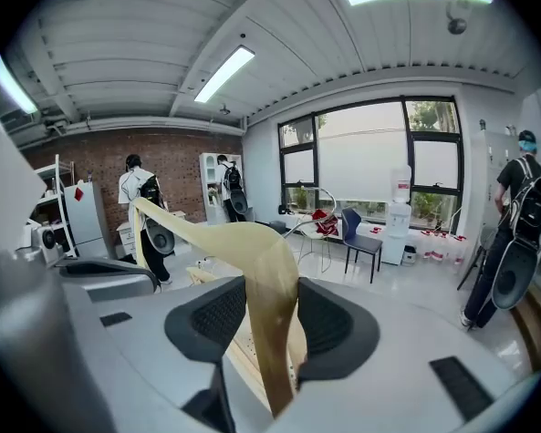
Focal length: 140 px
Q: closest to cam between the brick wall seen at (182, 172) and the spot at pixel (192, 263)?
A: The spot at pixel (192, 263)
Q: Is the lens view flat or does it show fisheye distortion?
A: It shows strong fisheye distortion, with curved lines and dark corners.
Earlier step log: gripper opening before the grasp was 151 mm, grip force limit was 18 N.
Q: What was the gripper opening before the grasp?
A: The gripper opening was 151 mm before the grasp.
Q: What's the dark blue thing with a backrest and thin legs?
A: It's a chair.
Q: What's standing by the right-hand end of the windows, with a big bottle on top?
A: It's a white water dispenser.
